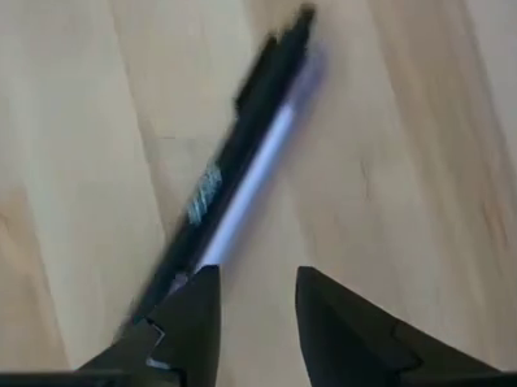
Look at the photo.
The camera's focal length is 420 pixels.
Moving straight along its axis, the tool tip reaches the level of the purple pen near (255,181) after 4.2 centimeters.
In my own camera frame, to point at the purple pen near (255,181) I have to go up.
